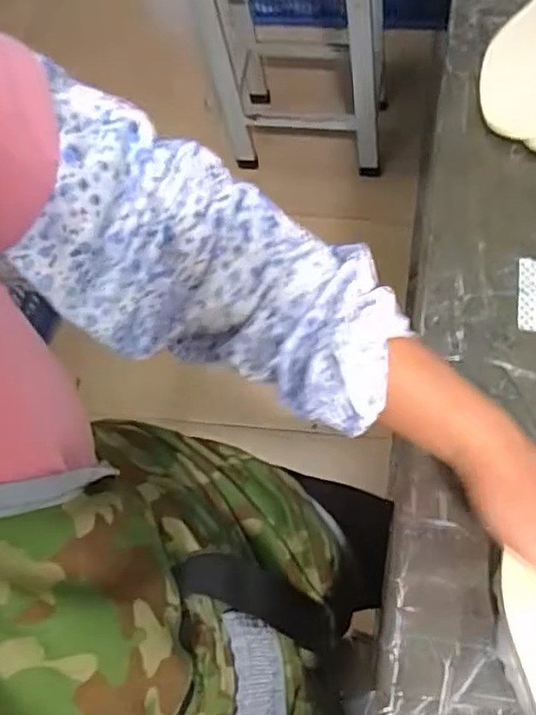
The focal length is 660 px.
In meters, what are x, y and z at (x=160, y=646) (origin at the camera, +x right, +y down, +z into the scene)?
(-0.042, 0.120, 0.266)

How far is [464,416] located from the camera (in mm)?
317

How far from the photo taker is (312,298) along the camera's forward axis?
31.8 cm

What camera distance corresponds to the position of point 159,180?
12.07 inches

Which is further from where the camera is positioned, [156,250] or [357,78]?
[357,78]

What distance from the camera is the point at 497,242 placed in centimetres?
46.6

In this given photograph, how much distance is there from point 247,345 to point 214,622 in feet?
0.540

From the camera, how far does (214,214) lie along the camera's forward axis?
1.034ft

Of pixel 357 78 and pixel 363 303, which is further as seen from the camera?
pixel 357 78

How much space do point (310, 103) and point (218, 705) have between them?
1.568 m

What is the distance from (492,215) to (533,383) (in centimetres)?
13.6

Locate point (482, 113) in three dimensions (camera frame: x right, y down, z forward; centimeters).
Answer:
(16.8, -18.0, 50.9)

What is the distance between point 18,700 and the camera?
212 millimetres

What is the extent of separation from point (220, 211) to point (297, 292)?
48mm

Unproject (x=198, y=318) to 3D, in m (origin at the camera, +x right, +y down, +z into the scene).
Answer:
(-0.029, -0.015, 0.337)

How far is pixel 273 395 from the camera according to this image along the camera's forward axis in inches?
50.36

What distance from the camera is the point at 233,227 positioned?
319mm

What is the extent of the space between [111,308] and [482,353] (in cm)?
23.7

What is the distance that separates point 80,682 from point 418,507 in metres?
0.221

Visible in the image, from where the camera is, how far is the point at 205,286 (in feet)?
1.037
